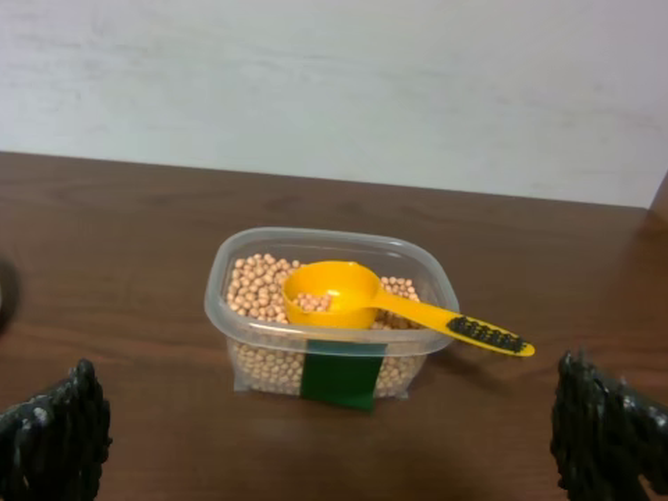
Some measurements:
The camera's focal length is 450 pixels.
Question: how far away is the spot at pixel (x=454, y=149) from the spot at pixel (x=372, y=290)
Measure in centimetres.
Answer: about 38.8 centimeters

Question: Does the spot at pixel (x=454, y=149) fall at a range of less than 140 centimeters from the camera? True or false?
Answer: true

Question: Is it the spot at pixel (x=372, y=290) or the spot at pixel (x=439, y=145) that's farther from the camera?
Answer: the spot at pixel (x=439, y=145)

